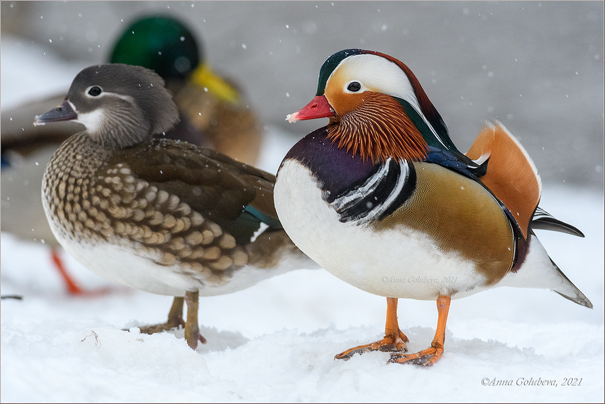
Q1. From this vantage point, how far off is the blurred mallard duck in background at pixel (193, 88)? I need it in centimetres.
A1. 99.1 cm

